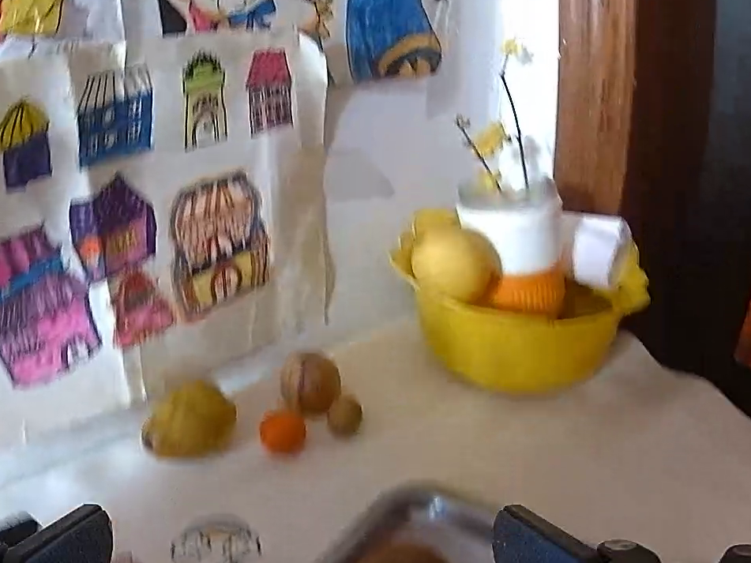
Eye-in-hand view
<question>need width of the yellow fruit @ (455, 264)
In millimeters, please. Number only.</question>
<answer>63</answer>
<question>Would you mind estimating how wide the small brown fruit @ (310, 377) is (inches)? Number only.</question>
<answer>1.9</answer>
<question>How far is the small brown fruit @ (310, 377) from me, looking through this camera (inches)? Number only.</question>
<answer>18.2</answer>
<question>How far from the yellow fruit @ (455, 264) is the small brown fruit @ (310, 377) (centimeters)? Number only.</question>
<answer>14.2</answer>
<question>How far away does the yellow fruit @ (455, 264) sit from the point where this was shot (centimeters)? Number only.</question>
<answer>40.3</answer>
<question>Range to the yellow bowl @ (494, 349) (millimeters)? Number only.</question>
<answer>427</answer>
